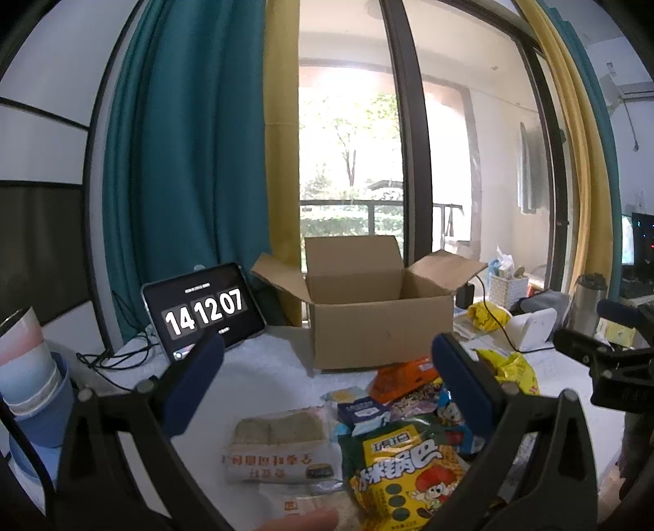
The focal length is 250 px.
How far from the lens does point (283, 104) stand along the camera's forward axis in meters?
0.471

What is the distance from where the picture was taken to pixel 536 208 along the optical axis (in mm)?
1296

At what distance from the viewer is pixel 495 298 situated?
0.579 m

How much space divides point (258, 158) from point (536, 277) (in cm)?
231.4

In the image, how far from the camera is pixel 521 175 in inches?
51.28

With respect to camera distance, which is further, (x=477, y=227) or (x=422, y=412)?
(x=477, y=227)

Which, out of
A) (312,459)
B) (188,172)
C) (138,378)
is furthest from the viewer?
(188,172)

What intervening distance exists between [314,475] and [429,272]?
0.500 meters

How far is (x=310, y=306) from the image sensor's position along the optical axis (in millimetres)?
407

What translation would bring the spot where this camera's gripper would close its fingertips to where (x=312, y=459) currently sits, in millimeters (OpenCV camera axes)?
(-13, 162, 65)

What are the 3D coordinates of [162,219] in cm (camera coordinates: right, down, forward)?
(-37.0, -10.3, 47.7)

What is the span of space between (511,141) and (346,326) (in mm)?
1902

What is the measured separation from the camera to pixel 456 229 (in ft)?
7.003

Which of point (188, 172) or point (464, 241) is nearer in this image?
point (188, 172)

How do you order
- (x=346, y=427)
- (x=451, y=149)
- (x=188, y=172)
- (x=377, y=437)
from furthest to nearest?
(x=451, y=149) > (x=188, y=172) > (x=346, y=427) > (x=377, y=437)

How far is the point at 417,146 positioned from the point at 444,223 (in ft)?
5.638

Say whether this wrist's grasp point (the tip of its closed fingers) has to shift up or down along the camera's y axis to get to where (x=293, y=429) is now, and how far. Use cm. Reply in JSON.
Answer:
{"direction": "down", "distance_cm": 14.8}

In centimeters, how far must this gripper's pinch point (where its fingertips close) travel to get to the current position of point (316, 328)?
26.8

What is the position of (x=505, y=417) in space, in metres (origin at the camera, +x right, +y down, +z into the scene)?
(0.052, 0.044, 0.047)

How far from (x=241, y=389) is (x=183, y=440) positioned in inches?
5.64

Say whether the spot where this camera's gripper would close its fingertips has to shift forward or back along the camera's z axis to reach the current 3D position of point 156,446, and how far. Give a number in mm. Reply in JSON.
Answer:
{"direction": "back", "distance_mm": 91}

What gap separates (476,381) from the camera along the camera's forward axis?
0.216ft

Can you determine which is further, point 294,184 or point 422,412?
point 294,184

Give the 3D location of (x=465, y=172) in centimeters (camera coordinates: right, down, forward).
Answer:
(126.7, -82.5, 188.9)

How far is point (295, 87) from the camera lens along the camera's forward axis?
0.465m

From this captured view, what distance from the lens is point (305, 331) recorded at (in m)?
0.590

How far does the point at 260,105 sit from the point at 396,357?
0.567m
